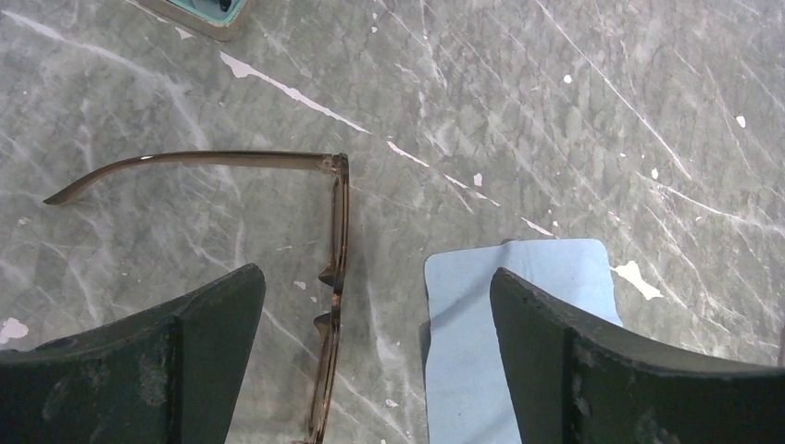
[request] Sideways distance, fingertips to the light-blue cloth seen at (563, 264)?
A) left 4.6 inches B) right 4.6 inches
[reply] B
[request] how far away is the light-blue cloth seen at (563, 264) from the camera in this shot
A) 10.2 inches B) 3.2 inches C) 1.8 inches D) 5.7 inches
[reply] A
